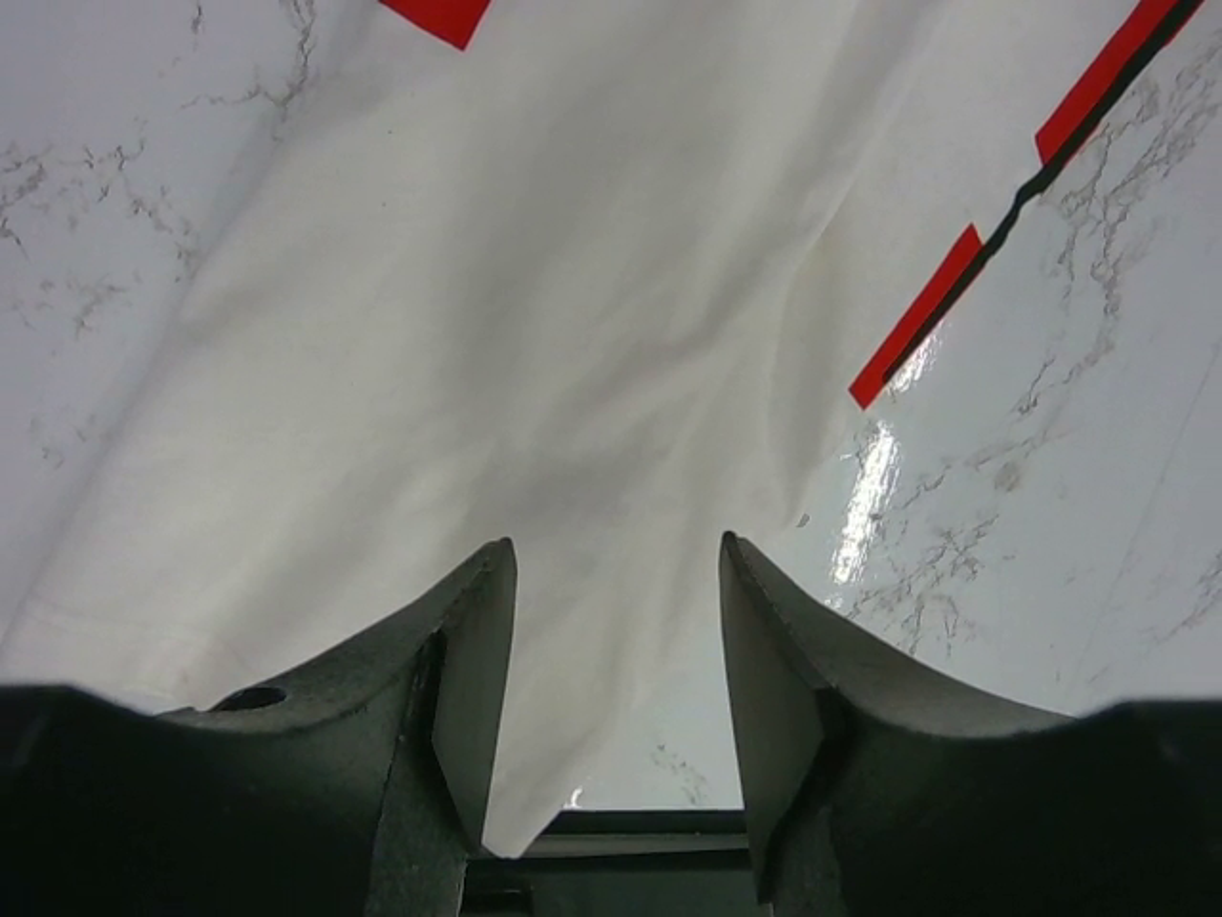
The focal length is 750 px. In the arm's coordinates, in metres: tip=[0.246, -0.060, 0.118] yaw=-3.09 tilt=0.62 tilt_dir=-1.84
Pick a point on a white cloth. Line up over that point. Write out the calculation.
White cloth: at (510, 300)
Spot straight below the gripper: (543, 426)
Error right in the picture ~ -0.010 m
Error up in the picture ~ 0.042 m
Picture right, in the arm's axes = (cos(yaw), sin(yaw)) = (cos(-3.09), sin(-3.09)) = (-0.999, -0.052)
Picture up, in the arm's axes = (-sin(yaw), cos(yaw)) = (0.052, -0.999)
Move = error right * picture right + error up * picture up = -0.010 * (-0.999, -0.052) + 0.042 * (0.052, -0.999) = (0.012, -0.041) m
Target = tip + move = (0.246, -0.060) + (0.012, -0.041) = (0.258, -0.101) m
Length of the move = sqrt(0.012**2 + (-0.041)**2) = 0.043 m
Lined up to begin with (within 0.02 m)? 0.043 >= 0.02, so no
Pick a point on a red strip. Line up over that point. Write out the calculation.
Red strip: at (867, 383)
Spot straight below the gripper: (543, 426)
Error right in the picture ~ 0.119 m
Error up in the picture ~ 0.010 m
Picture right, in the arm's axes = (cos(yaw), sin(yaw)) = (cos(-3.09), sin(-3.09)) = (-0.999, -0.052)
Picture up, in the arm's axes = (-sin(yaw), cos(yaw)) = (0.052, -0.999)
Move = error right * picture right + error up * picture up = 0.119 * (-0.999, -0.052) + 0.010 * (0.052, -0.999) = (-0.118, -0.016) m
Target = tip + move = (0.246, -0.060) + (-0.118, -0.016) = (0.128, -0.076) m
Length of the move = sqrt((-0.118)**2 + (-0.016)**2) = 0.119 m
Lined up to begin with (within 0.02 m)? 0.119 >= 0.02, so no
